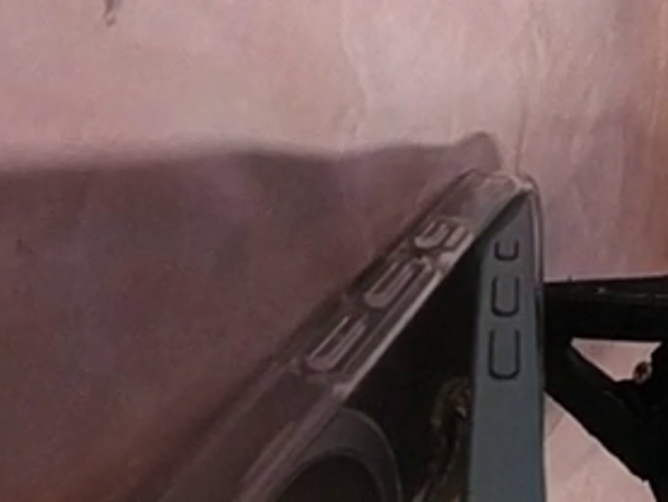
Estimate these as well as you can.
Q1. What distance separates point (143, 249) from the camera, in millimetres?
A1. 81 mm

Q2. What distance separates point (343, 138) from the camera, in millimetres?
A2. 108 mm

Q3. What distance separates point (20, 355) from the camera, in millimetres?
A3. 70 mm

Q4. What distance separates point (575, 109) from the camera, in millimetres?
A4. 190 mm

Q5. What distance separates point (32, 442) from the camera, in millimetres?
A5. 72 mm

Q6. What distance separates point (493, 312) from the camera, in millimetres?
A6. 121 mm

